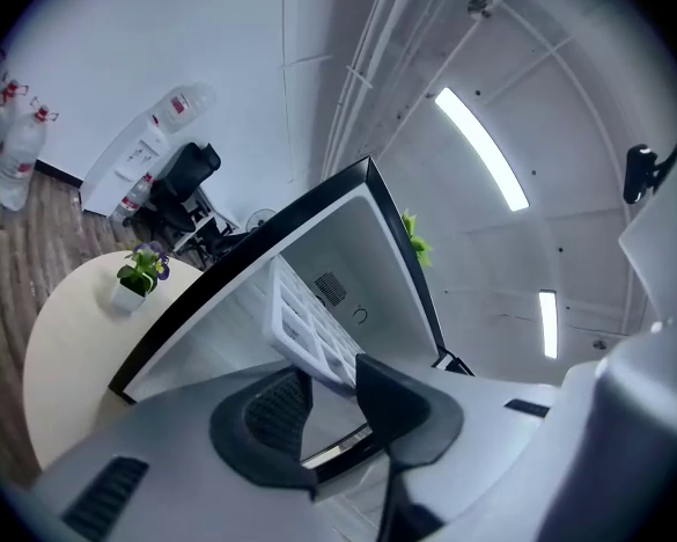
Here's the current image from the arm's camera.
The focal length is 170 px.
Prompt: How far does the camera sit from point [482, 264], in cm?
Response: 280.9 centimeters.

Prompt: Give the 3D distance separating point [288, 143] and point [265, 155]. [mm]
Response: 426 millimeters.

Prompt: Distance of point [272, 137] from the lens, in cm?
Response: 200.7 centimeters.

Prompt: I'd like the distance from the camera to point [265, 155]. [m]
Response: 2.258 meters.

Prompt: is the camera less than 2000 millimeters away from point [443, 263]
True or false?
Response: False.

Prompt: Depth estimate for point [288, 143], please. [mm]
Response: 2334 millimeters.

